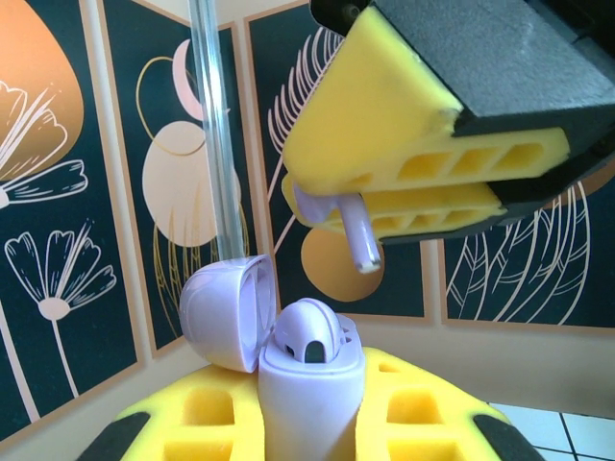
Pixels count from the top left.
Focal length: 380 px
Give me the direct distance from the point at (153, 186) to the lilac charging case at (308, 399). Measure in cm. 68.5 cm.
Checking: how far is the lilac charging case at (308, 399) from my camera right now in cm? 6.3 cm.
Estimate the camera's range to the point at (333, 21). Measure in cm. 15.9 cm.
